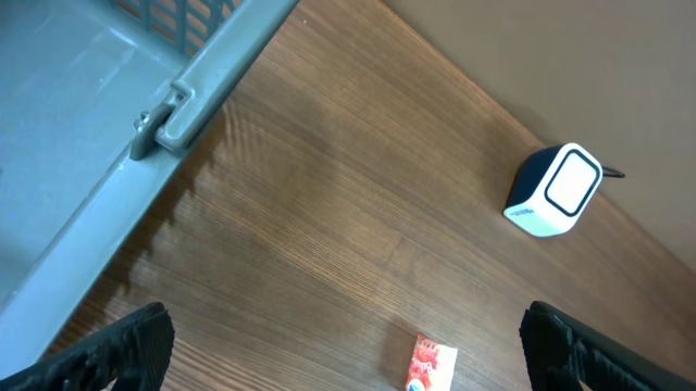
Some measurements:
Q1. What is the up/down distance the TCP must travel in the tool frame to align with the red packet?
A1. 291 mm down

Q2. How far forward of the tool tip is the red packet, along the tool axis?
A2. 210 mm

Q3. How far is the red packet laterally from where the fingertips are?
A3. 96 mm to the right

